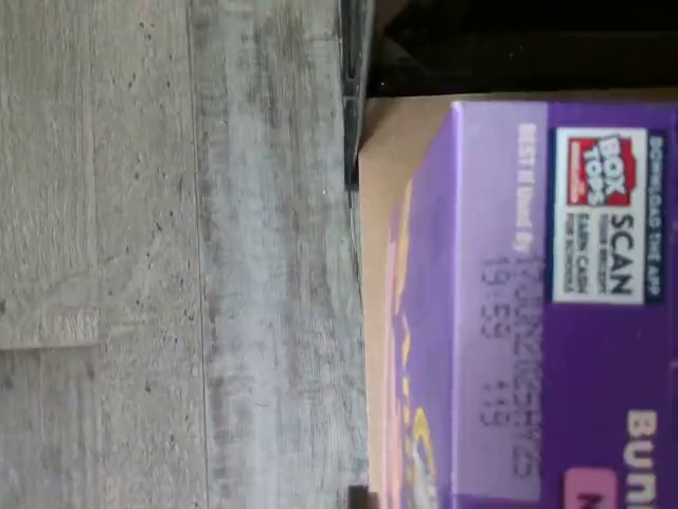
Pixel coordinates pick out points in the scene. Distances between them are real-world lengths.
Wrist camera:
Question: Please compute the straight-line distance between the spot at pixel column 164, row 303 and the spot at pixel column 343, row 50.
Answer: 174 mm

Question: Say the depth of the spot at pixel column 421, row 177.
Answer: 136 mm

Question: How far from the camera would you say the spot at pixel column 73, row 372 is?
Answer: 358 mm

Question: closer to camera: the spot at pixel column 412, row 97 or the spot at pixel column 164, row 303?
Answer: The spot at pixel column 412, row 97

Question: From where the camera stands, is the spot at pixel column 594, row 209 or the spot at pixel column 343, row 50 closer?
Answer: The spot at pixel column 594, row 209

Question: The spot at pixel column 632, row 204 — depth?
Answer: 90 mm

